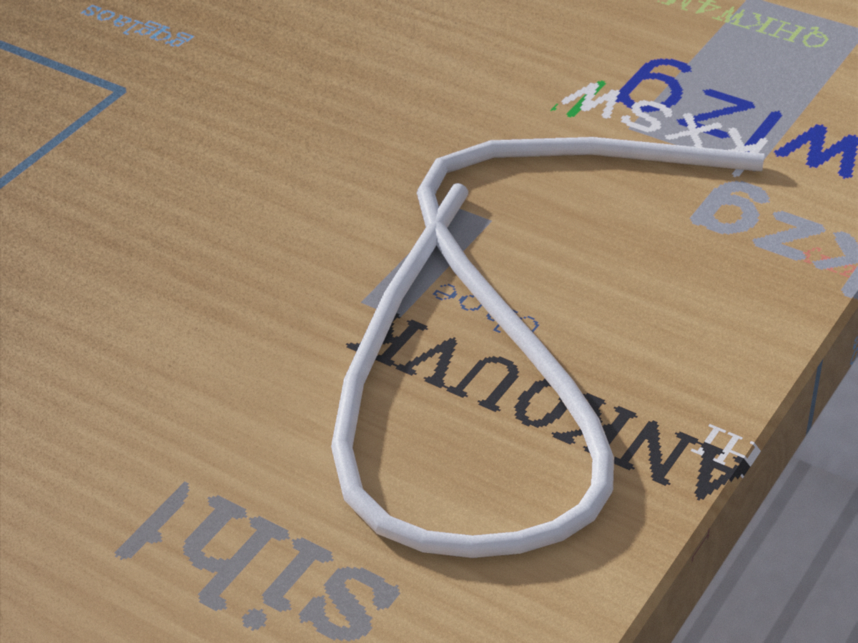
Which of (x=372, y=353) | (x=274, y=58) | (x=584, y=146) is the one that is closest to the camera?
(x=372, y=353)

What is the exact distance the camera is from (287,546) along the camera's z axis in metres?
0.38

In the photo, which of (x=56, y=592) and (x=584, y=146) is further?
(x=584, y=146)

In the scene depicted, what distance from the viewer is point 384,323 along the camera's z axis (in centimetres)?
42.8

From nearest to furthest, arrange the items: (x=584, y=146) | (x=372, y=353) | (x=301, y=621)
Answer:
(x=301, y=621) < (x=372, y=353) < (x=584, y=146)

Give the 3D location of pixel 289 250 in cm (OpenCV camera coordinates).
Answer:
(-3.9, -2.0, 45.8)

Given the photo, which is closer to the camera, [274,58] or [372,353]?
[372,353]

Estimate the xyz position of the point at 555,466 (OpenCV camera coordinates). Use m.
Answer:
(0.031, 0.035, 0.396)

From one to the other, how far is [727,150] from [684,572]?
149 millimetres

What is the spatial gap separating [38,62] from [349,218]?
0.440 feet

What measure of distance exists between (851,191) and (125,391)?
0.691 feet

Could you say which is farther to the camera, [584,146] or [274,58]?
[274,58]

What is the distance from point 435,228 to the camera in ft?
1.49

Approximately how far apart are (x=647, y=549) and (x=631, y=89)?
18.2cm

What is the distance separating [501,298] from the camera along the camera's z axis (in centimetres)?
43.4

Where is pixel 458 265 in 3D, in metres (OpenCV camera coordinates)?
(0.008, -0.015, 0.444)

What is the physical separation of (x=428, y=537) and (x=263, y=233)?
0.12m

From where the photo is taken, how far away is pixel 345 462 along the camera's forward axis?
392 mm

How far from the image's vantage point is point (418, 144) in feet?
1.61

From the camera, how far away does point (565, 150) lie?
1.580ft

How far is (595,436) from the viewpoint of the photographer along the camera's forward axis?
395 millimetres

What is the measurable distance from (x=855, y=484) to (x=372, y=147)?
108.9 centimetres

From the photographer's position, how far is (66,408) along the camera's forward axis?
417 mm
